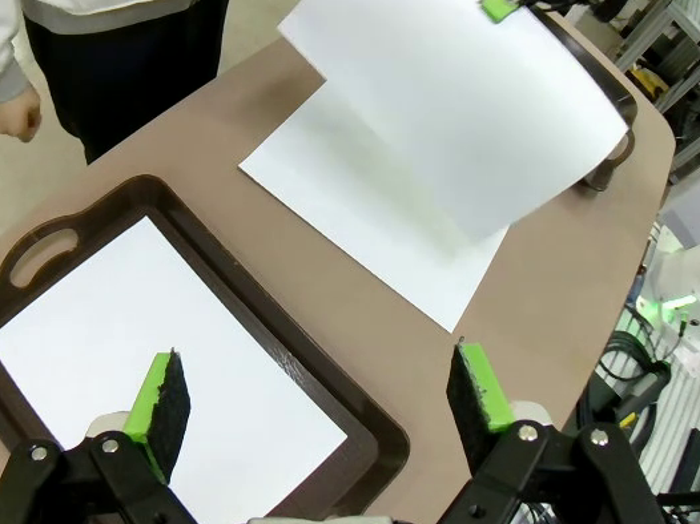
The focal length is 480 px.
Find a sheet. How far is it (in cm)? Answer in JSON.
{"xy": [322, 164], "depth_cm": 55.1}
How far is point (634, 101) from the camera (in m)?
0.696
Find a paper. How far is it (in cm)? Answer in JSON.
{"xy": [487, 111], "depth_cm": 41.0}
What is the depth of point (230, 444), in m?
0.404
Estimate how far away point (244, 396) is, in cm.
42.6
